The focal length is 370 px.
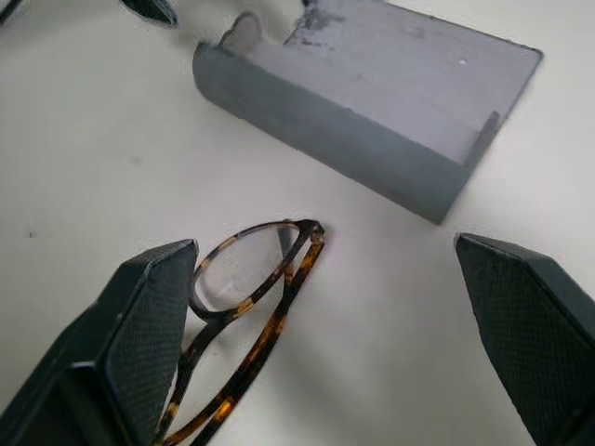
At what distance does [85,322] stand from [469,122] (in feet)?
0.675

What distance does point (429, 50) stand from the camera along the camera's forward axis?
0.236m

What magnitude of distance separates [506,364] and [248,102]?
0.163 m

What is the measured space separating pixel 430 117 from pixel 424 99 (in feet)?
0.047

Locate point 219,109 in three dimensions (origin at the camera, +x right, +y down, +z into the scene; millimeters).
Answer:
(-43, -67, 219)

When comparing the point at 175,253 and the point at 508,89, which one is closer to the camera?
the point at 175,253

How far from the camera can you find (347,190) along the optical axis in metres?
0.185

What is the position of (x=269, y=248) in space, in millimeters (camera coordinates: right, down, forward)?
(-11, 12, 171)

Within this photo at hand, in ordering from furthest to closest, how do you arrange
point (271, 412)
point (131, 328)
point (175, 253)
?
point (271, 412)
point (175, 253)
point (131, 328)

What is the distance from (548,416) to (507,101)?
19.2 cm

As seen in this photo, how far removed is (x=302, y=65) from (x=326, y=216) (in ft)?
0.375

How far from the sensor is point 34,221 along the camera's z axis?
0.596 feet

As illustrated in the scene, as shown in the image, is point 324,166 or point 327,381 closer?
point 327,381

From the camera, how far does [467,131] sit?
0.650ft

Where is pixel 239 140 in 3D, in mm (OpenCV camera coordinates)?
(-30, -46, 206)

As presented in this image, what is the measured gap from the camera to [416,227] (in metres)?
0.171

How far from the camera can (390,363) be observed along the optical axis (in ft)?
0.451

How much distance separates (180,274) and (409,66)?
205 mm

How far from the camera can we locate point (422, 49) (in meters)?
0.237

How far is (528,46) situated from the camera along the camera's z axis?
231 millimetres

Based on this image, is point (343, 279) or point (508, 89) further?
point (508, 89)

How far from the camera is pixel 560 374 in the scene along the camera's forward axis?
2.43 inches

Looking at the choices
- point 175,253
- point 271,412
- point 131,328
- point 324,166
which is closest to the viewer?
point 131,328
